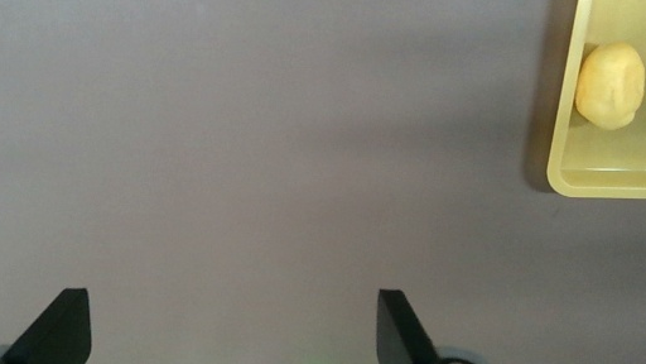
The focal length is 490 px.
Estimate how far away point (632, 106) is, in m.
0.505
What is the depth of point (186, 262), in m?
0.627
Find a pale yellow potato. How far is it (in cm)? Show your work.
Position in the image: (610, 87)
Opposite edges: (601, 126), (622, 42)
Size in the image = √((622 − 601)² + (126 − 42)²) = 87 px
Physical size ≈ 8.9 cm
Distance = focal length × physical size / size in the image = 490 × 8.9 / 87 = 50.1 cm
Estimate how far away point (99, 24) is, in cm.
54.8
